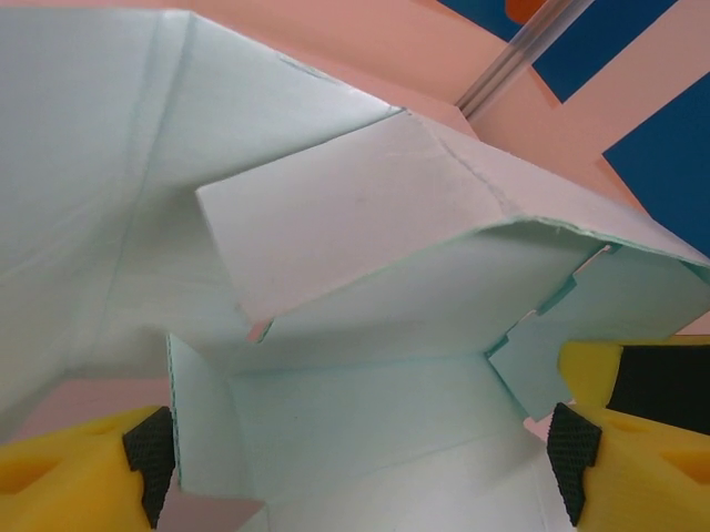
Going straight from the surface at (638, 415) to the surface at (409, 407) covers 0.085 m.
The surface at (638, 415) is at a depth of 0.158 m.
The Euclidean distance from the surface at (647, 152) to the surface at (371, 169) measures 0.716 m.
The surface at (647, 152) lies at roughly 0.637 m from the camera.
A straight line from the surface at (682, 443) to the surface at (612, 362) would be 0.105 m long.
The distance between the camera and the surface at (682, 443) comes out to 0.071 m.
